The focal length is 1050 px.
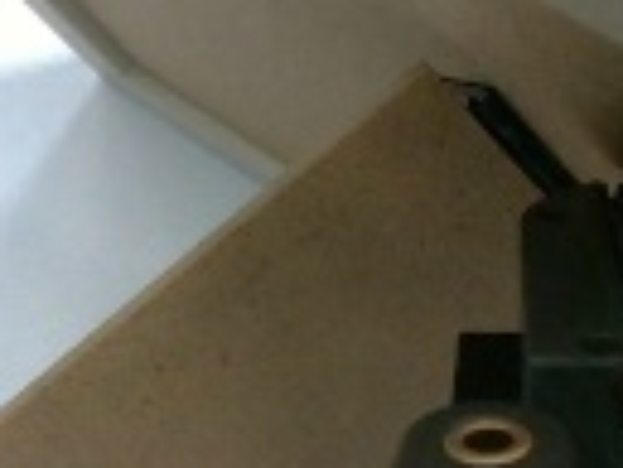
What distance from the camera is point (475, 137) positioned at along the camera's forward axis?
0.489ft

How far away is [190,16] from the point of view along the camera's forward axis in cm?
21.9

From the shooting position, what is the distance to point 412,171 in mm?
149

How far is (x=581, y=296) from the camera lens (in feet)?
0.288

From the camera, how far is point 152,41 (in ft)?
0.836

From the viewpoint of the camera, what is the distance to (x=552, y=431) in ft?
0.235

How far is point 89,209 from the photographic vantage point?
0.885 feet

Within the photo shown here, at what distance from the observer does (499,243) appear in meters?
0.155
